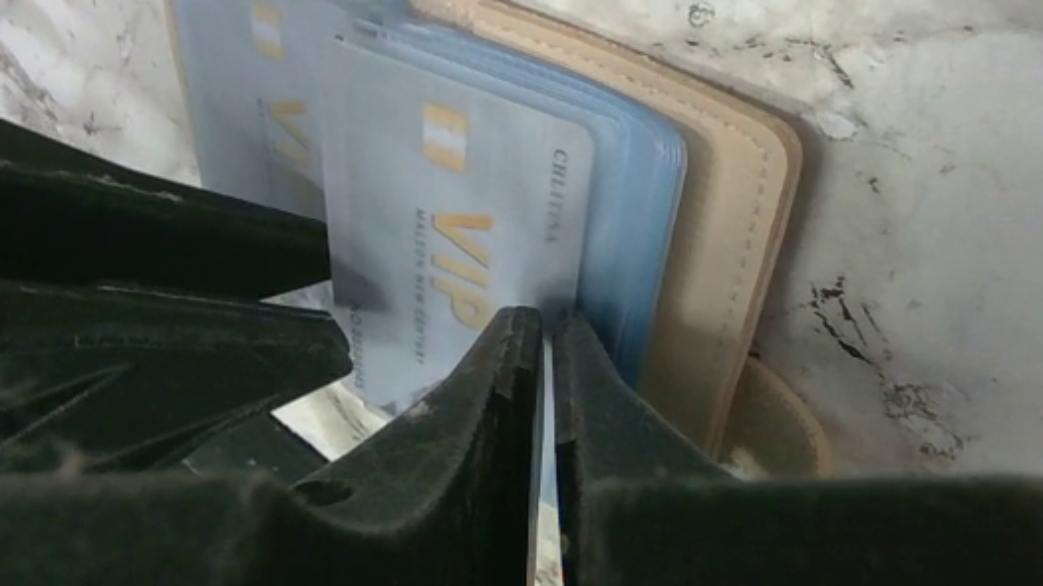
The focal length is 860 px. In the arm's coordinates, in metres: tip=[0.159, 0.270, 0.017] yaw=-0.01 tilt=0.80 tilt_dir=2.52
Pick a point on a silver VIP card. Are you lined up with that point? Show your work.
Silver VIP card: pixel (453, 169)
Spot straight below the gripper: (581, 307)
Offset right in the image ≈ -0.017 m
Offset up in the image ≈ 0.026 m
Image right, in the arm's axes = (cos(yaw), sin(yaw)) = (cos(-0.01), sin(-0.01)) = (1.000, -0.010)
Image up, in the arm's axes = (-sin(yaw), cos(yaw)) = (0.010, 1.000)
Move = offset right × image right + offset up × image up = -0.017 × (1.000, -0.010) + 0.026 × (0.010, 1.000) = (-0.017, 0.026) m
Target = tip + move = (0.159, 0.270) + (-0.017, 0.026) = (0.142, 0.296) m
Length of the move = √((-0.017)² + 0.026²) = 0.031 m
Lined up (within 0.02 m)? 0.031 ≥ 0.02, so no
